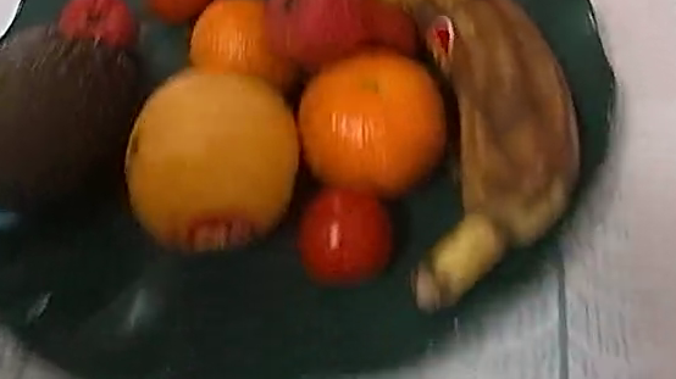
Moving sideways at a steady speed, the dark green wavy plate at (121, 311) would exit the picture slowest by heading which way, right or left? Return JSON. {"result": "right"}
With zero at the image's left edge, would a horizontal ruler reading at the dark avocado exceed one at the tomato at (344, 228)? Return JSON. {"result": "no"}
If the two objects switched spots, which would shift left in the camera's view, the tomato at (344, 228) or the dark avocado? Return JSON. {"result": "the tomato"}
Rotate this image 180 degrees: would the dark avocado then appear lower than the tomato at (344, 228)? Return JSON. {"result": "yes"}
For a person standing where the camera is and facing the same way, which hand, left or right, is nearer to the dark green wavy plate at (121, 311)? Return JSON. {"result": "left"}
